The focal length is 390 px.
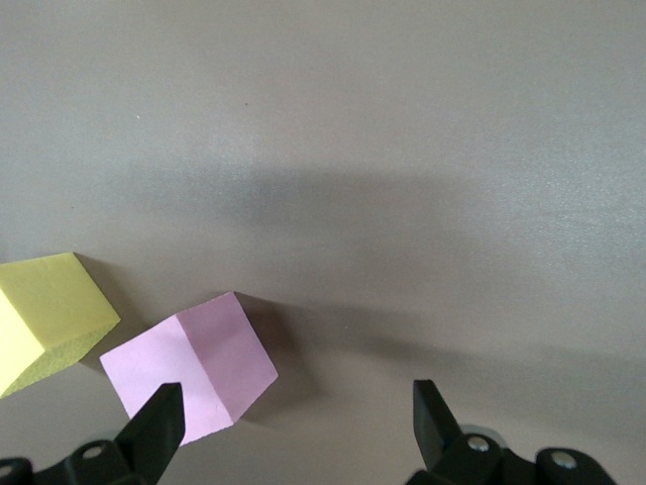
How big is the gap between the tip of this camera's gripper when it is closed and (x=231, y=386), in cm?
6.1

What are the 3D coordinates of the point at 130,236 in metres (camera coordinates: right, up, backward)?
(-0.135, 0.005, -0.269)

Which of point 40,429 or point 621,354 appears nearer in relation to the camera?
point 621,354

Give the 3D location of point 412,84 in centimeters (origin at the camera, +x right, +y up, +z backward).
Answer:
(4.7, 8.6, -21.0)

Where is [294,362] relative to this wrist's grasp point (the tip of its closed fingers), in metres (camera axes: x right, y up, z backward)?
(-0.009, -0.015, -0.084)

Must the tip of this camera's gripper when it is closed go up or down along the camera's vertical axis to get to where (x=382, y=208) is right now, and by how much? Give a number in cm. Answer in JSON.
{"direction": "up", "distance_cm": 8.0}

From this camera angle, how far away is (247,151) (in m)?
0.24

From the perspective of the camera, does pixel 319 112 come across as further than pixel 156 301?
No

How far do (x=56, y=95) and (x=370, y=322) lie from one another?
26.7 cm

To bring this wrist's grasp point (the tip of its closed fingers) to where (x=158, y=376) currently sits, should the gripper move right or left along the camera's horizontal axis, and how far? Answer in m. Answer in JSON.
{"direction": "left", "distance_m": 0.076}

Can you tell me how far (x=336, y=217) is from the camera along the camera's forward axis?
0.23 m

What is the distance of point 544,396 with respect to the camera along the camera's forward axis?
0.21 m

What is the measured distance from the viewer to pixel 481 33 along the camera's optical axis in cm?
19.9

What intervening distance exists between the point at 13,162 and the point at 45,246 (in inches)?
2.63

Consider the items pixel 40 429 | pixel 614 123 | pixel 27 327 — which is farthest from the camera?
pixel 40 429

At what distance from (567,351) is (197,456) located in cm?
25.2

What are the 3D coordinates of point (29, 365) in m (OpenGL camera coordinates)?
(-0.175, -0.072, -0.229)

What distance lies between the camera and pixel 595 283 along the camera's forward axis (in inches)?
7.76

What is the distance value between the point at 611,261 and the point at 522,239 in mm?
43

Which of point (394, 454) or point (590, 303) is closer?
point (590, 303)

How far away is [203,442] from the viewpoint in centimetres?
27.6

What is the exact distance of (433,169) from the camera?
0.695ft

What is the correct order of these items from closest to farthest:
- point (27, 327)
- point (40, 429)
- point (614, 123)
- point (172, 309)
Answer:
point (614, 123)
point (27, 327)
point (172, 309)
point (40, 429)

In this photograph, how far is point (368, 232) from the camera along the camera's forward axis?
225mm

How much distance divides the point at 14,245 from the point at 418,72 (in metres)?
0.32

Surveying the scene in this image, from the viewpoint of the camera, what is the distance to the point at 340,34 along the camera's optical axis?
0.22 meters

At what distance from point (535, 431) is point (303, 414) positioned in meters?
0.14
